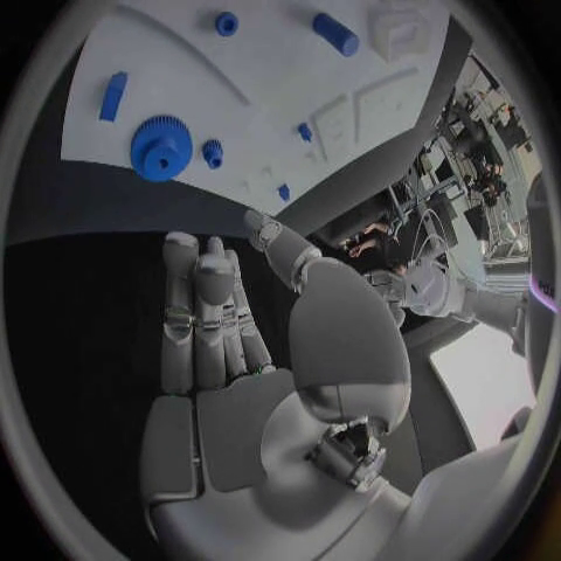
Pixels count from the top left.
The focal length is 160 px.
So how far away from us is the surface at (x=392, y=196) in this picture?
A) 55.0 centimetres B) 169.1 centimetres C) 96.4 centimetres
C
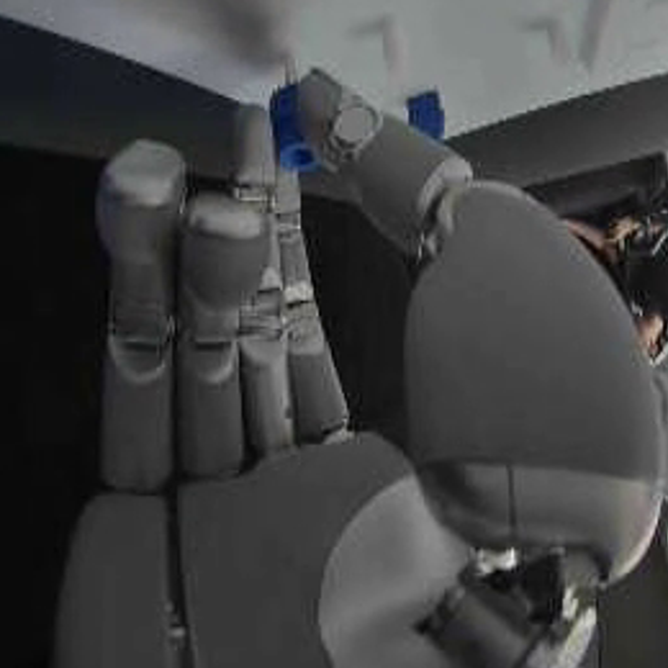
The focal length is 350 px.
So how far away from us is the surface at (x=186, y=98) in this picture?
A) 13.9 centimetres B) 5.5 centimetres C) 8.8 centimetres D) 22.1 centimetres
A
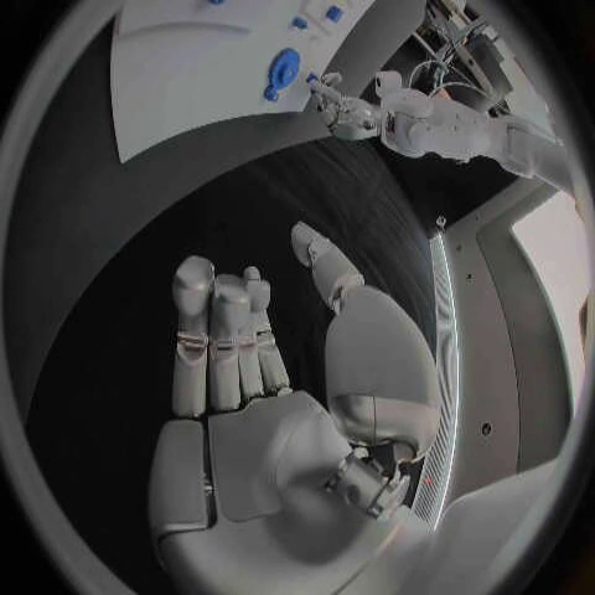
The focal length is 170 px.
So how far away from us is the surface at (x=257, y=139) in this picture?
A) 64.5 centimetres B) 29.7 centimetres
B
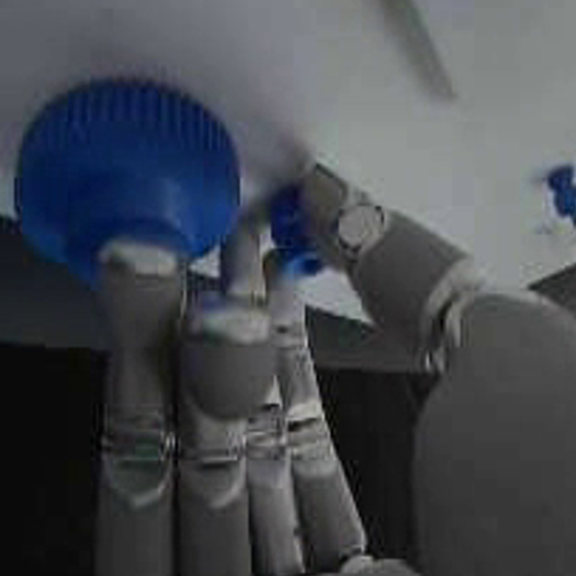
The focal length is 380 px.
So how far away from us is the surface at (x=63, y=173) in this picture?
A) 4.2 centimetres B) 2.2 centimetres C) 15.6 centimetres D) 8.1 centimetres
D
